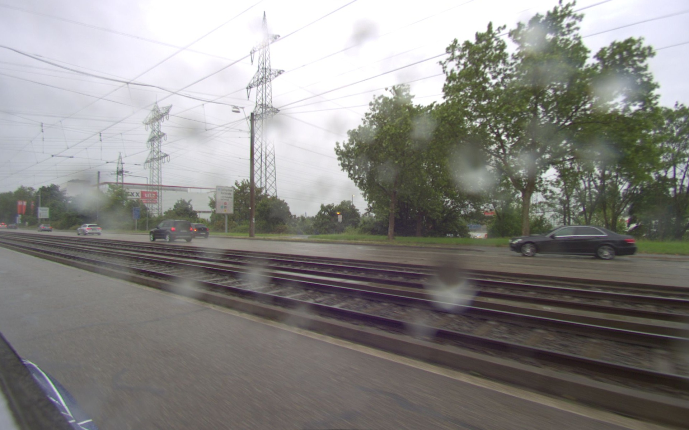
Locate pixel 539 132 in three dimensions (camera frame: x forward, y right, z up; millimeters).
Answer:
(21584, 12051, 4758)

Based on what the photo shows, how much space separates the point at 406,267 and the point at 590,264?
698 cm

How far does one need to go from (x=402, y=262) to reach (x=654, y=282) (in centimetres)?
694

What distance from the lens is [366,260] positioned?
14091 mm

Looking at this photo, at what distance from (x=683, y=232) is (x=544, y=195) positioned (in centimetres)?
2685

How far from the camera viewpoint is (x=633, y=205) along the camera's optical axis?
4587cm

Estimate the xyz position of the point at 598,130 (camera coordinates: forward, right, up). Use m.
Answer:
(19.58, 14.15, 4.42)

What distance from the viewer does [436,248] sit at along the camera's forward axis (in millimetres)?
22021

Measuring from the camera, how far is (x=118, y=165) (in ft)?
84.0

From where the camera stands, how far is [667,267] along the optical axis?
12146 mm

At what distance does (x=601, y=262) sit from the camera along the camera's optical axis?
1382cm

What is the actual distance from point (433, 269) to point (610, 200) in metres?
39.0

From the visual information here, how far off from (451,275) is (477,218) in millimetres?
33870

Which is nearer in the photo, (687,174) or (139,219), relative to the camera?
(687,174)

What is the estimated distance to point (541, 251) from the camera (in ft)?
52.6

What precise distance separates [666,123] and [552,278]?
654 inches

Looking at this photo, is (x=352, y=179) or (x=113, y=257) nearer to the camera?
(x=113, y=257)

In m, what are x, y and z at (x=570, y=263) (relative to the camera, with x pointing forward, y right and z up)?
(13.43, 8.67, -1.81)

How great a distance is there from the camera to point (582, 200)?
1689 inches

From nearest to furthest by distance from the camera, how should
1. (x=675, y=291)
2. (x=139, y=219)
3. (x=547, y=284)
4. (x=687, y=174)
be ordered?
(x=675, y=291)
(x=547, y=284)
(x=687, y=174)
(x=139, y=219)

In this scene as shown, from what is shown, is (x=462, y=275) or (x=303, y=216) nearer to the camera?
(x=462, y=275)

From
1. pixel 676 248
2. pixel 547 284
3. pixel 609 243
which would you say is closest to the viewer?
pixel 547 284

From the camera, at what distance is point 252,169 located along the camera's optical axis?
114 feet
